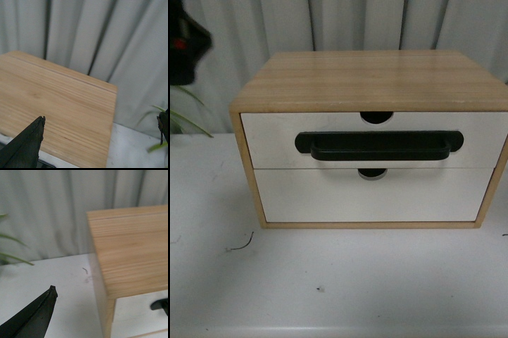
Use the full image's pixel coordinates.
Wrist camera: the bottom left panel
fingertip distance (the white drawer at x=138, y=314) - 0.175 metres
